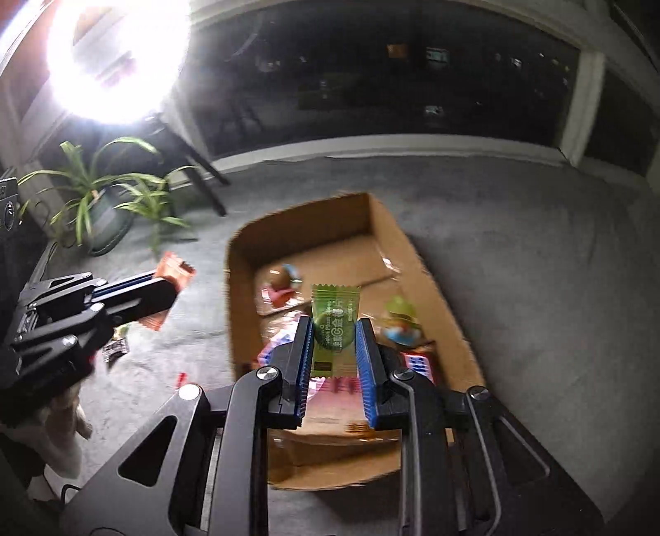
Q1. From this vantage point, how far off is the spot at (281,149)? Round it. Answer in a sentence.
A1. Measured from the camera, the spot at (281,149) is 44 centimeters away.

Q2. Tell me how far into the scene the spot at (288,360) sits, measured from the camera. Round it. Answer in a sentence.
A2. Measured from the camera, the spot at (288,360) is 9 centimeters away.

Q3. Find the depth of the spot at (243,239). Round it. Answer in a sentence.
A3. The camera sees the spot at (243,239) at a depth of 27 centimeters.

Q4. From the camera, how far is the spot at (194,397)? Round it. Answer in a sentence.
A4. From where the picture was taken, the spot at (194,397) is about 6 centimeters away.

